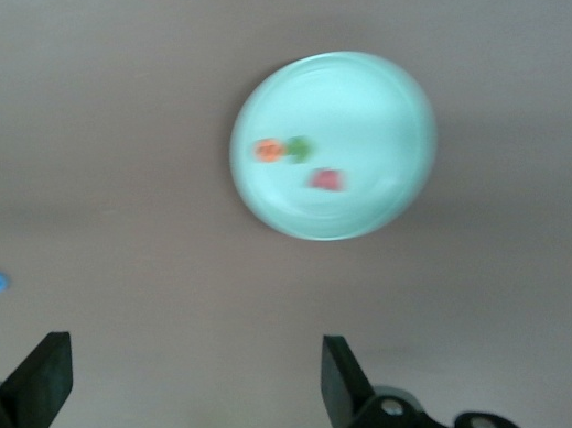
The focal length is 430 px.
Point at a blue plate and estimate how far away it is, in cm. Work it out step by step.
Location: (334, 135)
Edge pixels: (230, 145), (434, 145)
Apparent size = 434 - 230 = 204 px
Real size ≈ 22.3 cm
Distance = focal length * real size / apparent size = 430 * 22.3 / 204 = 47.0 cm
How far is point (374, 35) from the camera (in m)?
0.427
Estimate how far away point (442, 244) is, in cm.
49.8
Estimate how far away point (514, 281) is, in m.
0.511
